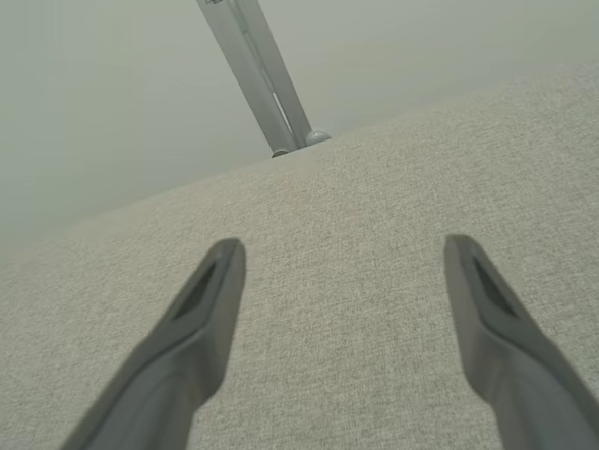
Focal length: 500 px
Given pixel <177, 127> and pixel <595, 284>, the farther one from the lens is pixel <177, 127>.
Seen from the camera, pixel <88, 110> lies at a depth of 72 centimeters.
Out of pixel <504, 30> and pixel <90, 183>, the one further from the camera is pixel <90, 183>.
